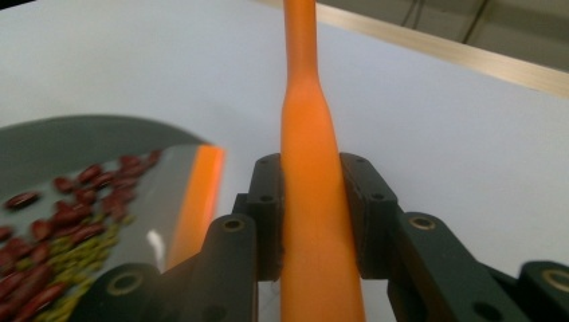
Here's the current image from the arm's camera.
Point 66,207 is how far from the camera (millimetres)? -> I'd estimate 165 mm.
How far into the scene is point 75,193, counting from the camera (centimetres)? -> I'd estimate 17.2 cm.
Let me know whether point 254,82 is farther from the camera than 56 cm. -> No
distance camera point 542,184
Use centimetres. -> Its depth is about 19.0 cm.
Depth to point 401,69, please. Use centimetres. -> About 27.6 cm from the camera.
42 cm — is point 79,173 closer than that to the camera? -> Yes
